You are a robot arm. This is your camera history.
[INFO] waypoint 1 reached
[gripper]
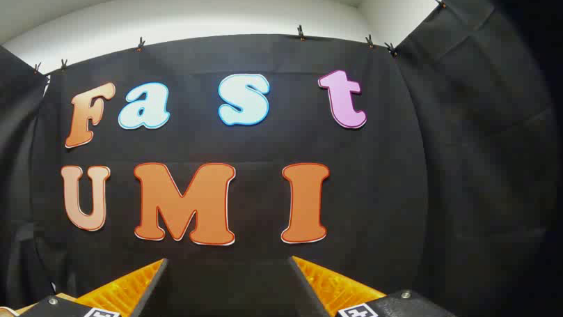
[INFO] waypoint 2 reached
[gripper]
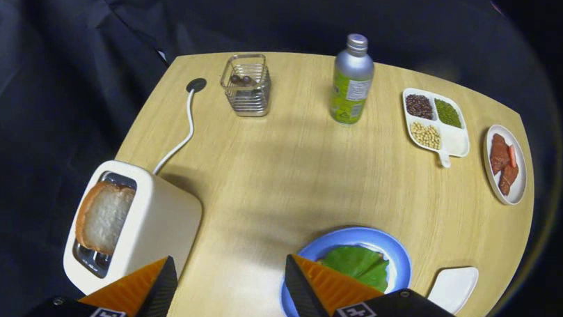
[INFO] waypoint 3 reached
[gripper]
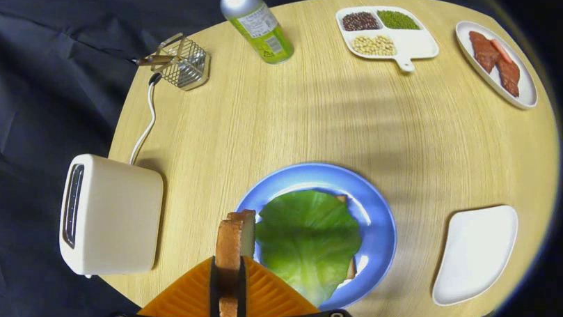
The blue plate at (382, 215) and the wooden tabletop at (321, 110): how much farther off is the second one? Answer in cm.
9.1 cm
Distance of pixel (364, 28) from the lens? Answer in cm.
31.0 cm
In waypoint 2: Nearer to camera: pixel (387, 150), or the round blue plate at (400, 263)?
the round blue plate at (400, 263)
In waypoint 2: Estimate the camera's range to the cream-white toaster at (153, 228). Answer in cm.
23.3 cm
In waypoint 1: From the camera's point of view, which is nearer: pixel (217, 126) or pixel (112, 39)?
pixel (217, 126)
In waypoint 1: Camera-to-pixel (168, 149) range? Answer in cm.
69.2 cm
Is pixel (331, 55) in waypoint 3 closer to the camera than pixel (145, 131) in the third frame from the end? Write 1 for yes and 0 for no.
1
